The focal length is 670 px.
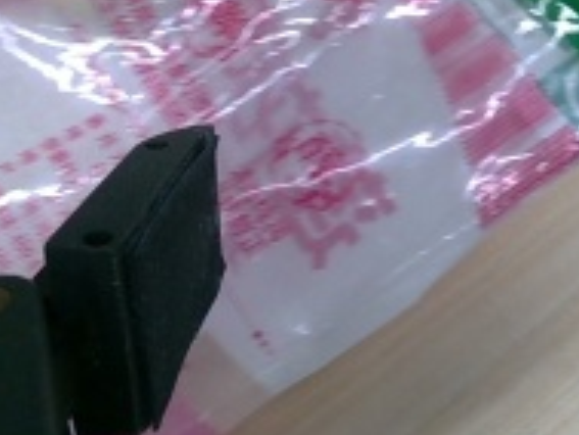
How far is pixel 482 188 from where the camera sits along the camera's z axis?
129mm

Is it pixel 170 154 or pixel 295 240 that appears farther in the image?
pixel 295 240

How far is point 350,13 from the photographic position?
5.83 inches

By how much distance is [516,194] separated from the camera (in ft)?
0.419

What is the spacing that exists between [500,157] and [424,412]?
7.6 cm

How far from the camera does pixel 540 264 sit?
0.186 m

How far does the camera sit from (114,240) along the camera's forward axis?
0.072 meters

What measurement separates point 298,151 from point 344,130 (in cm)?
1.1

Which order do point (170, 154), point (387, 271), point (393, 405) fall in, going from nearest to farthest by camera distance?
point (170, 154) → point (387, 271) → point (393, 405)

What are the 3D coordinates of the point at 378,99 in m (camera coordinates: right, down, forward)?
(0.019, -0.025, 0.141)

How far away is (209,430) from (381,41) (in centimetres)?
8.9

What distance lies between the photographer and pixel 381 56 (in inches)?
5.65

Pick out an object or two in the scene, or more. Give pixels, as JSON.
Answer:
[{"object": "plastic bag", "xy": [185, 114]}]

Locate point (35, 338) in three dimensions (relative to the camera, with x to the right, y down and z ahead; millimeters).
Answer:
(-23, 11, 65)

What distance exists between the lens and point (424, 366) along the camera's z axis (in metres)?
0.177

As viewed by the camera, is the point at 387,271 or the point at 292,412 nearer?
the point at 387,271

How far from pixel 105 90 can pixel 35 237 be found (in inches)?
1.35

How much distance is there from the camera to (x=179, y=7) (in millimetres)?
150
